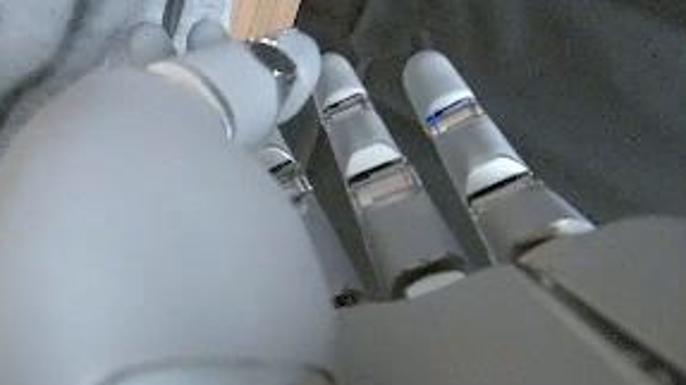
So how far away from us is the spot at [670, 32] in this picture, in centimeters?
Approximately 34.6 cm.
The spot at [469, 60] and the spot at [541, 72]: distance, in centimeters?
Approximately 4.0 cm.
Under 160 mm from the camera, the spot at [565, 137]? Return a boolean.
False
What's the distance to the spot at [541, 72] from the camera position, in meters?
About 0.372 m from the camera.
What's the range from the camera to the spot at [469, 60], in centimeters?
It's about 38.3 cm away.
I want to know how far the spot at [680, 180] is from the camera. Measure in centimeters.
The camera is 36.5 cm from the spot at [680, 180].
